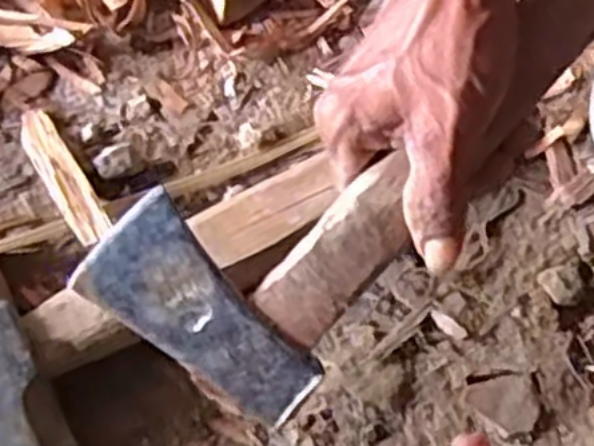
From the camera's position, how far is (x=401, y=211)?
38.3cm

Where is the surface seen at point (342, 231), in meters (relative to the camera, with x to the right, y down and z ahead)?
(0.019, 0.003, 0.385)

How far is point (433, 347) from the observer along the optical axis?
445 millimetres

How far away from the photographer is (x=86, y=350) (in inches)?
17.17

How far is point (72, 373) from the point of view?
1.449 ft

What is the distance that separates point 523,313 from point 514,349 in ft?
0.064

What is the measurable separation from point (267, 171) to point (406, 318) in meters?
0.111

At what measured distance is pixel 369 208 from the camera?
38.3 centimetres

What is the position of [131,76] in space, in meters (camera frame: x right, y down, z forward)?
(-0.095, -0.084, 0.521)

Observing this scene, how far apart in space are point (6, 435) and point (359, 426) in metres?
0.155

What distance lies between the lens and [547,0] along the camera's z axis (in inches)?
14.87

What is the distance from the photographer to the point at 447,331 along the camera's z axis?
447 millimetres

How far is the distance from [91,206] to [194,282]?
0.103 meters

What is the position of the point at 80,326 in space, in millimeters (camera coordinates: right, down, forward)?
(-99, 46, 429)

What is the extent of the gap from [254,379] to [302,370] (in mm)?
20

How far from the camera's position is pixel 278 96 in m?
0.512

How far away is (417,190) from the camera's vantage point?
0.365 m
